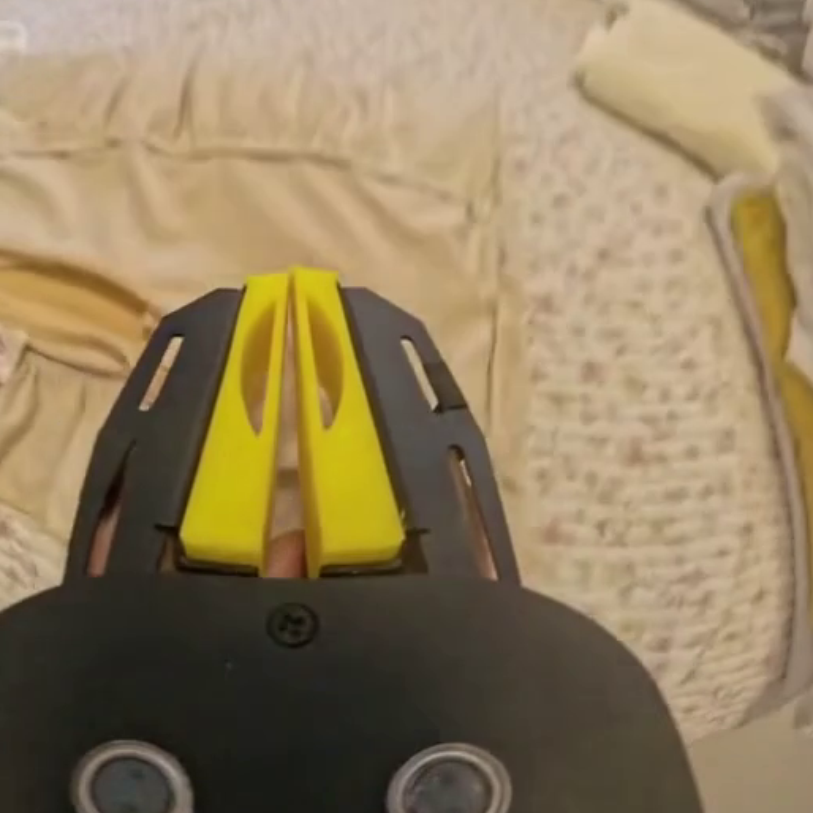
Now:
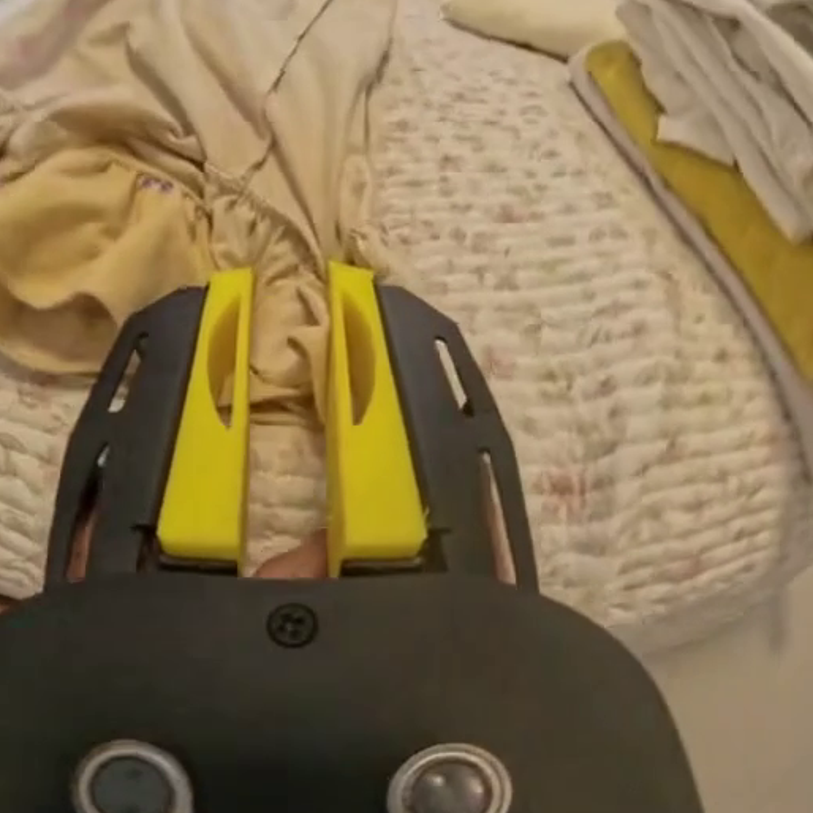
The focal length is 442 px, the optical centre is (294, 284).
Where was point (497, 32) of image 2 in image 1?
[635, 117]
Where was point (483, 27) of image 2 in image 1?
[620, 109]
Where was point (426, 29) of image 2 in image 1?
[559, 109]
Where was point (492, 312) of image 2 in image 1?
[601, 571]
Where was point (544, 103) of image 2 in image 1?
[687, 271]
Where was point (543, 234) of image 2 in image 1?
[662, 481]
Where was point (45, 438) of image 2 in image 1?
hidden
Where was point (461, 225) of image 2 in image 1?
[594, 467]
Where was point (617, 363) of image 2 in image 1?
[680, 623]
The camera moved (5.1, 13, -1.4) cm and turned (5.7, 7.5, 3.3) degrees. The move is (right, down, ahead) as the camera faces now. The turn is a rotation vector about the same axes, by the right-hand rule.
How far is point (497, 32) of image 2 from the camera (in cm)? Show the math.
In image 1: (635, 117)
Lens distortion: too large to triangulate
Depth by eye: about 40.0 cm
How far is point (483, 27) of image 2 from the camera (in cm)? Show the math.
In image 1: (620, 109)
Lens distortion: too large to triangulate
Depth by eye: about 40.8 cm
